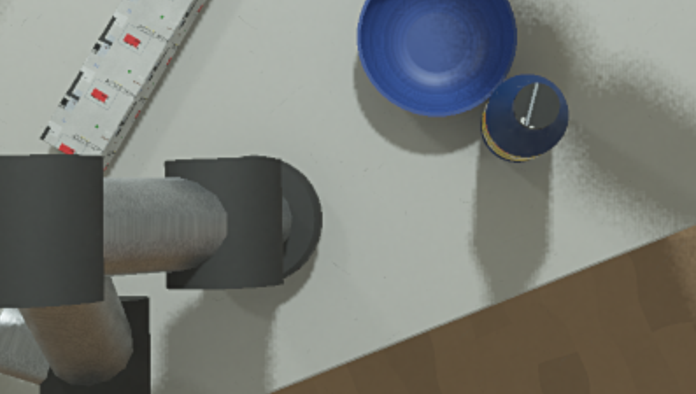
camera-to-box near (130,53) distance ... 108 cm
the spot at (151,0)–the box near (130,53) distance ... 5 cm
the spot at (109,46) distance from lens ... 108 cm
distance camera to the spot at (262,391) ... 111 cm
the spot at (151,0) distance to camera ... 108 cm
